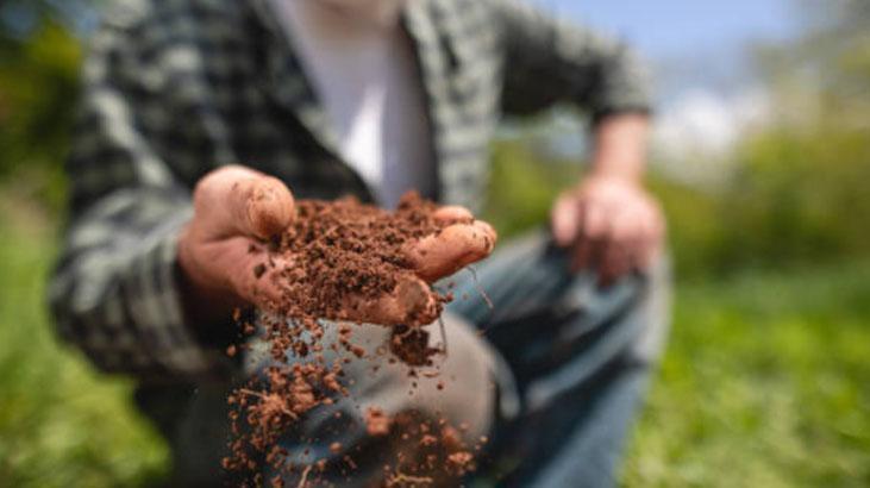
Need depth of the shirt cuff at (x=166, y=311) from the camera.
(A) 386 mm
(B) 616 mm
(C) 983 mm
C
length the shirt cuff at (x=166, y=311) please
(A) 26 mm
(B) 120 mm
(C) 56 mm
B
